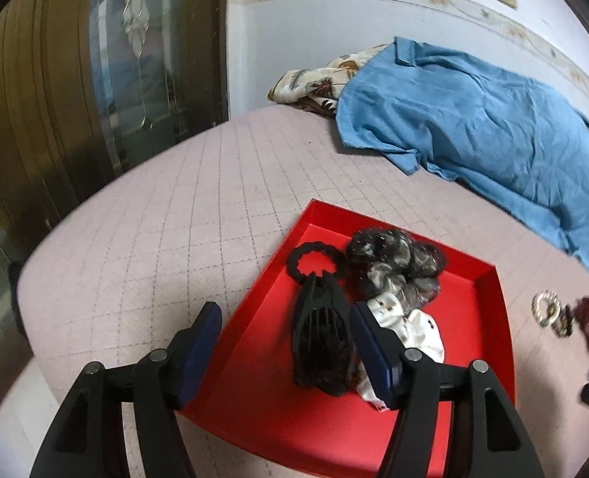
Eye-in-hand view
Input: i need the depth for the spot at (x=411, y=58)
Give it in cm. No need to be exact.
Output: Roughly 55 centimetres
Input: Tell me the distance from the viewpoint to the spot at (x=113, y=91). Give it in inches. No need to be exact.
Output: Roughly 20 inches
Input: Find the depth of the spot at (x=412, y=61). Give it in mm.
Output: Roughly 551 millimetres
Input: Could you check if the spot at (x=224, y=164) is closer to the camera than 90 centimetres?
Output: Yes
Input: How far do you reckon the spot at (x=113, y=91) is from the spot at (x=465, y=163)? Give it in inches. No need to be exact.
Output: Roughly 39 inches
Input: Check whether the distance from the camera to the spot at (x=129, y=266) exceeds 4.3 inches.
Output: Yes
